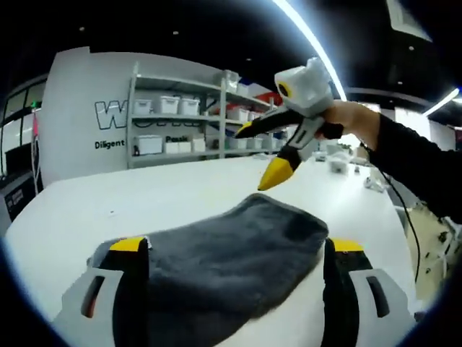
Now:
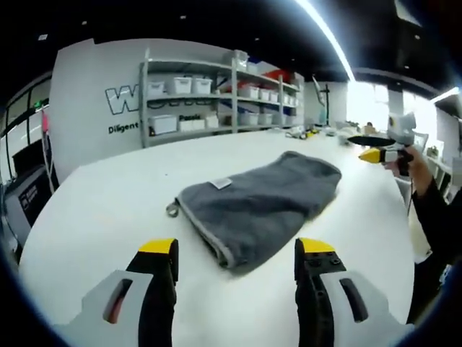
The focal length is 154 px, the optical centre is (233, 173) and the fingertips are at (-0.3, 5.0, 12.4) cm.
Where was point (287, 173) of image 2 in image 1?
[245, 231]
